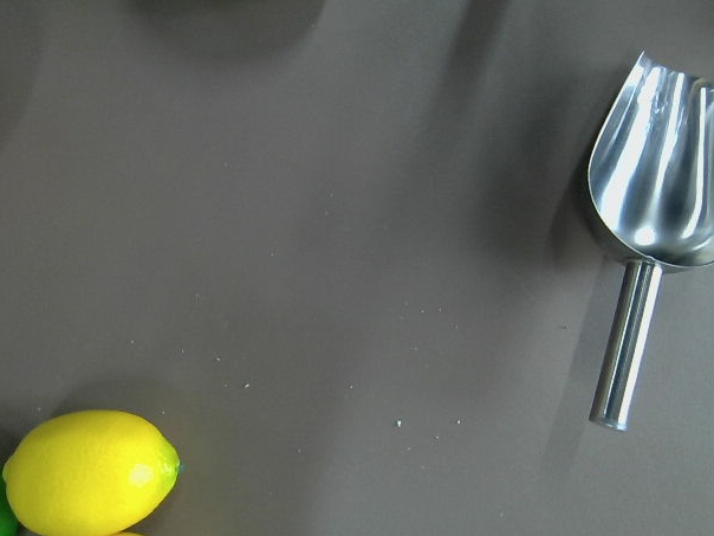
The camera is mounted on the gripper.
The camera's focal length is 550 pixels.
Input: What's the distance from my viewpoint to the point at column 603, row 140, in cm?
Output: In camera coordinates, the point at column 603, row 140 has a depth of 32.7 centimetres.
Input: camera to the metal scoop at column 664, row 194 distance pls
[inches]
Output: The metal scoop at column 664, row 194 sits 13.2 inches from the camera.
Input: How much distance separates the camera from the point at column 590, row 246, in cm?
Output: Measured from the camera, the point at column 590, row 246 is 35.3 centimetres away.
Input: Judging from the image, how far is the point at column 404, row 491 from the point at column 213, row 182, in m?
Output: The distance from the point at column 404, row 491 to the point at column 213, row 182 is 0.231 metres.
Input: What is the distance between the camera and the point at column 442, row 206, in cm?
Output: The depth of the point at column 442, row 206 is 35.5 centimetres.
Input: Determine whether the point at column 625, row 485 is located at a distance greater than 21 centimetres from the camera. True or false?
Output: true
